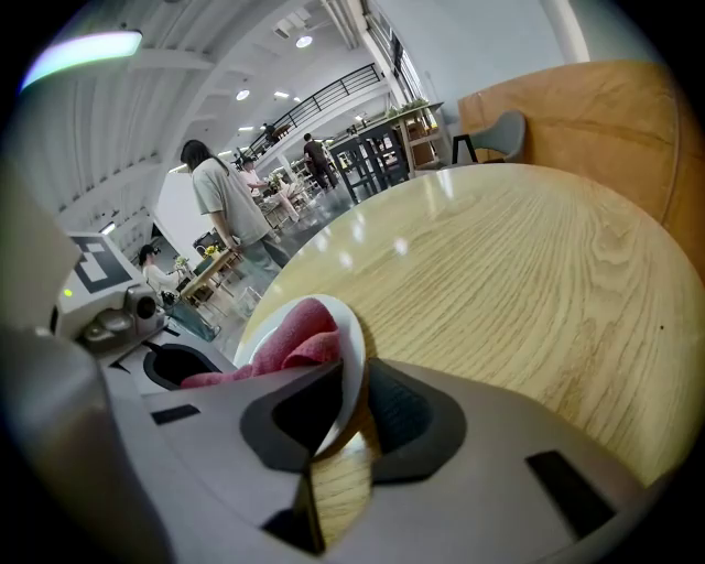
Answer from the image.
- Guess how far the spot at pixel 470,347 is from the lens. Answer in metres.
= 0.086
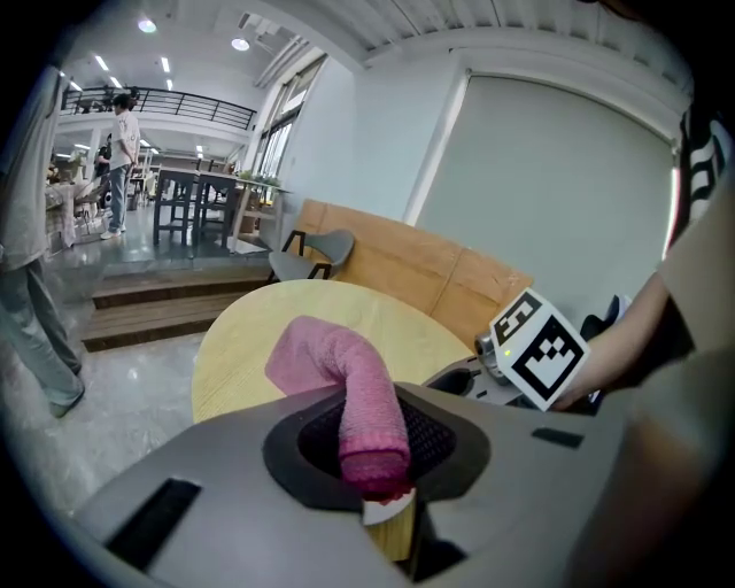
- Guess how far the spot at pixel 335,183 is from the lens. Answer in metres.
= 1.455
